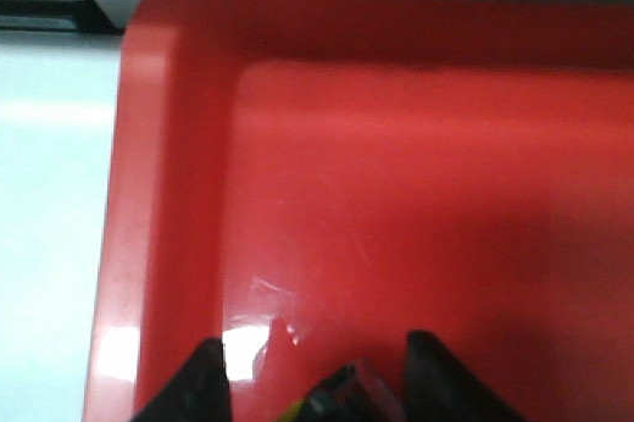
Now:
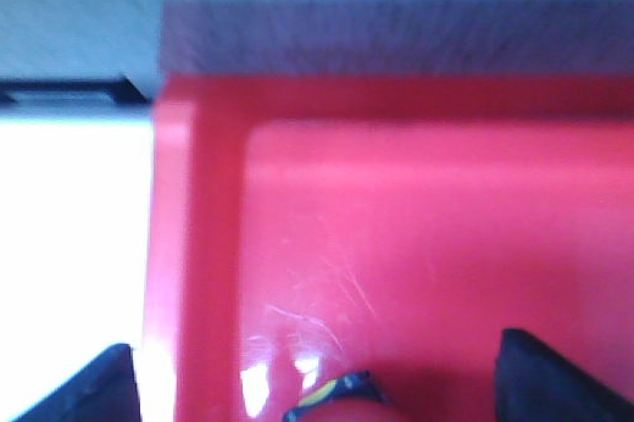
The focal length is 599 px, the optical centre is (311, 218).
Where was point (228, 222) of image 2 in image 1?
[213, 177]
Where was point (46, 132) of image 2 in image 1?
out of view
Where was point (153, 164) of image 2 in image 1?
[122, 102]
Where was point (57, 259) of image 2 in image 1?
[7, 214]
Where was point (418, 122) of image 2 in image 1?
[441, 67]
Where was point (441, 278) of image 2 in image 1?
[460, 251]
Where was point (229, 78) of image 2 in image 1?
out of view
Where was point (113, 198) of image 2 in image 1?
[75, 144]
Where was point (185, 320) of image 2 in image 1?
[160, 292]
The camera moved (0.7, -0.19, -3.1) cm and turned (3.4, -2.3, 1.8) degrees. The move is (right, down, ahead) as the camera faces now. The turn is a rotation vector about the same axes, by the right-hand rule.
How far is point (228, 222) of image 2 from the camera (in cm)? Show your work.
Match in image 1: (213, 177)
Lens distortion: small
Corrected for the turn = (213, 177) rotated by (-3.4, 2.3, -1.8) degrees = (237, 215)
Parallax in x = 237 − 228 = 9 px, too small to triangulate
Depth ≈ 20.9 cm
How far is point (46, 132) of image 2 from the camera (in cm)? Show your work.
Match in image 1: out of view, so can't triangulate
Depth ≈ 22.5 cm
